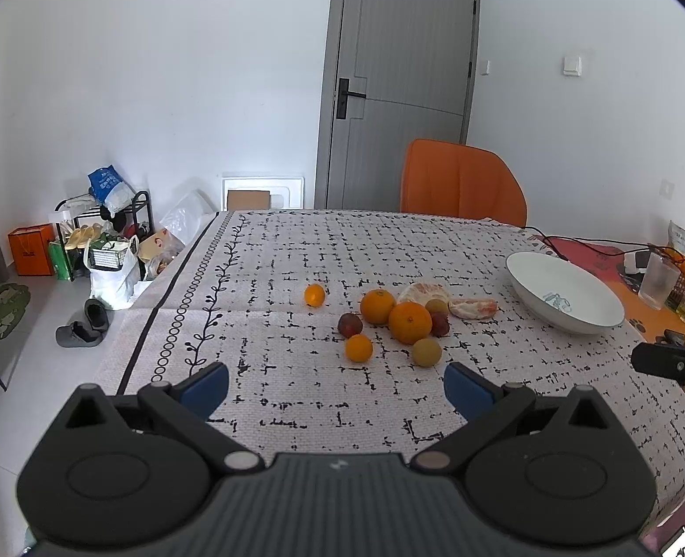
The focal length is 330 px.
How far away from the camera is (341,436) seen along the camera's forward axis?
0.22 meters

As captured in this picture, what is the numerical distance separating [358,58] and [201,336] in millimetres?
1752

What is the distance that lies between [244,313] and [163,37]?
187.0 cm

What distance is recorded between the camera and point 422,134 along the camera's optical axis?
5.774 ft

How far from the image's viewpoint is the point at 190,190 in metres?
1.73

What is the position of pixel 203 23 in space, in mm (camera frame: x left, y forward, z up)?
(748, 1246, 1395)

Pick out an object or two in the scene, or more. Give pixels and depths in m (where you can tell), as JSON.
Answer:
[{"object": "yellow-green fruit", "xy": [426, 352], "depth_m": 0.287}, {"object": "glass", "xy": [657, 280]}, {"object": "patterned tablecloth", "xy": [297, 389], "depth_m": 0.254}, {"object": "empty white bowl", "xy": [565, 293], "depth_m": 0.436}, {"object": "orange chair", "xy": [462, 179], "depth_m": 0.969}]

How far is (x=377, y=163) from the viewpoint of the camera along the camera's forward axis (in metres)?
1.81

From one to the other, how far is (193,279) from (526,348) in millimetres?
410

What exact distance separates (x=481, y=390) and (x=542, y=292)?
424mm

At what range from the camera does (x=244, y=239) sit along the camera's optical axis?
0.51 meters

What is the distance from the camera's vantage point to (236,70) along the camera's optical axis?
4.713 feet

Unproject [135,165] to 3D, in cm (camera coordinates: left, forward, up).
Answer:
(122.2, 157.5, 67.9)

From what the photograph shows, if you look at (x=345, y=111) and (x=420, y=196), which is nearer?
(x=420, y=196)

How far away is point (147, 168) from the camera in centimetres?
159.9

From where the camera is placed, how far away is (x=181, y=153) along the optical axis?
63.20 inches

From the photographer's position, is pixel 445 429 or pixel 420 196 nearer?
pixel 445 429

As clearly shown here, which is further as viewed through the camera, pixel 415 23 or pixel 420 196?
pixel 415 23
